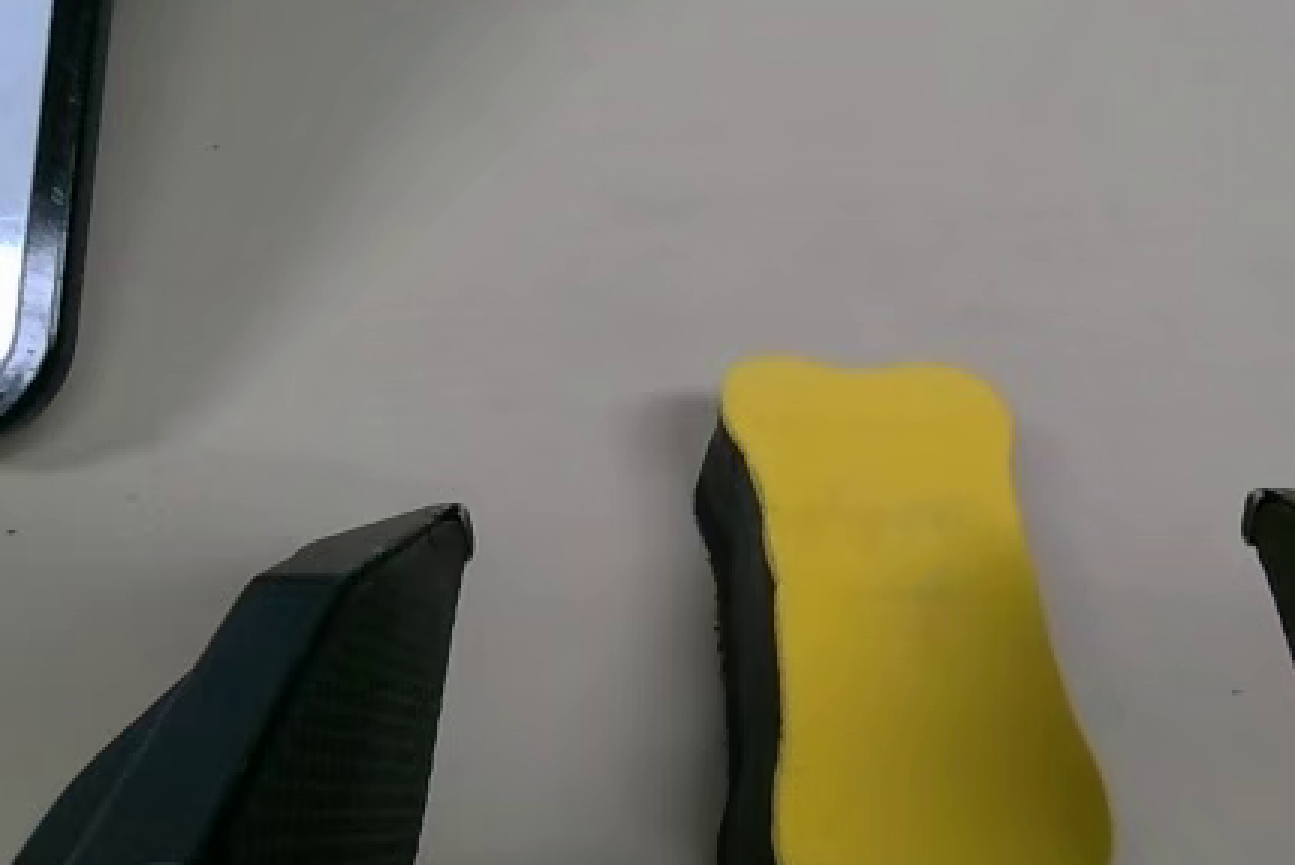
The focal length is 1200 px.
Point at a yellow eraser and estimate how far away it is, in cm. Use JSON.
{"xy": [914, 803], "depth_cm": 11.5}
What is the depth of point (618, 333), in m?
0.17
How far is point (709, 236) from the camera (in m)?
0.19
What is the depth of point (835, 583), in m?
0.13
